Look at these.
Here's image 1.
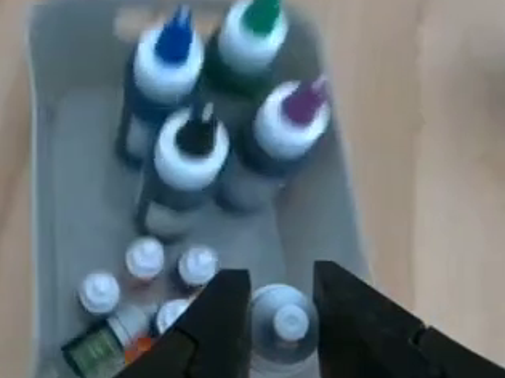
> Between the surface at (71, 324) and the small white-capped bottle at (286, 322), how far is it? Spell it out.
One hundred ninety-seven millimetres
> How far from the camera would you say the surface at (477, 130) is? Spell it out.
Three hundred eighty millimetres
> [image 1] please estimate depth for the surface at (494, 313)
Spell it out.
Three hundred thirty-one millimetres
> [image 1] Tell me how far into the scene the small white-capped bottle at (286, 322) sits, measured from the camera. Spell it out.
Eighty-eight millimetres
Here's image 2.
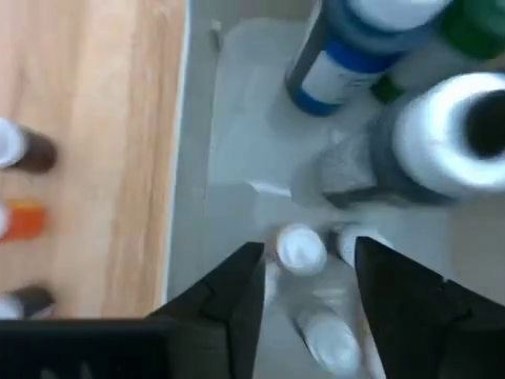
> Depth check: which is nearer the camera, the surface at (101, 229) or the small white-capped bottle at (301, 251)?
The small white-capped bottle at (301, 251)
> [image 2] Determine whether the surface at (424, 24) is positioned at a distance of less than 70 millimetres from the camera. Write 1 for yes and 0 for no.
0
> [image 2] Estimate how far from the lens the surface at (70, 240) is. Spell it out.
One hundred sixty-three millimetres
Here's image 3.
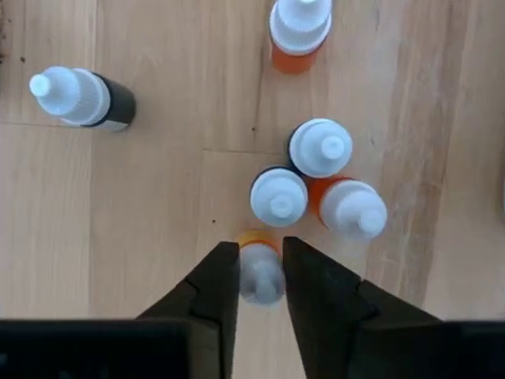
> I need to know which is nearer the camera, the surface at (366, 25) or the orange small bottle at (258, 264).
The orange small bottle at (258, 264)
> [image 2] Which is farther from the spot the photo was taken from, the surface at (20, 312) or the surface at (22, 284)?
The surface at (22, 284)
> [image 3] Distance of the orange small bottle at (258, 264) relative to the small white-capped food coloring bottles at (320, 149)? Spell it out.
Thirty-seven millimetres
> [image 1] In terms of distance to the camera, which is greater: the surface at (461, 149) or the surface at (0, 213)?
The surface at (461, 149)
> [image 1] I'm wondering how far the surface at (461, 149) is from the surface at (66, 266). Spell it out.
Two hundred seventy-one millimetres
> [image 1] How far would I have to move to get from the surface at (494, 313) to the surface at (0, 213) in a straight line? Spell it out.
Two hundred ninety-seven millimetres
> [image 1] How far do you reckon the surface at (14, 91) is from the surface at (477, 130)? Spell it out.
Three hundred ten millimetres
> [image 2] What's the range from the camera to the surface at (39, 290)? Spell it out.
One hundred fifty-eight millimetres
